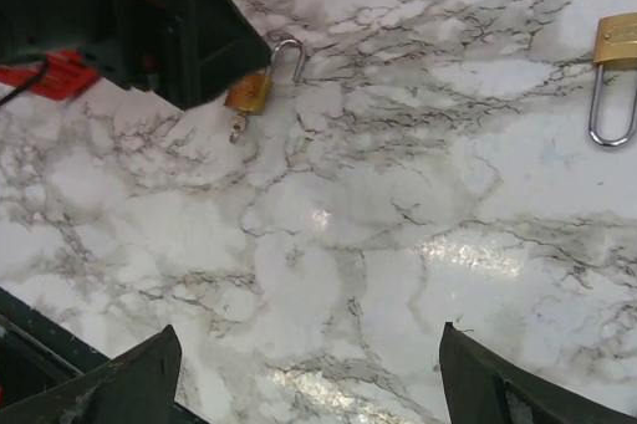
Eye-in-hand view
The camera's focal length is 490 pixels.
Query: What is the distance between the camera and the brass padlock at (627, 37)? Measure in millimetres.
Result: 261
Query: need to line the fingers up with the brass padlock at (627, 37), which way, left or right?
Result: right
